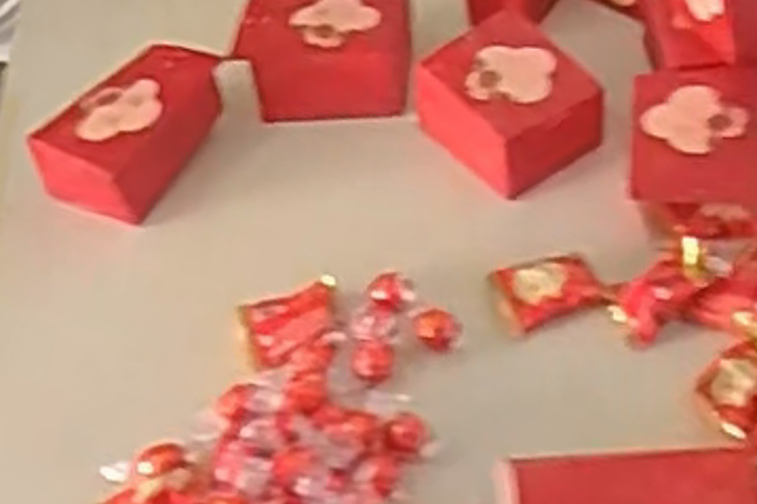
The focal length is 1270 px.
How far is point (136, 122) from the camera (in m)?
1.04
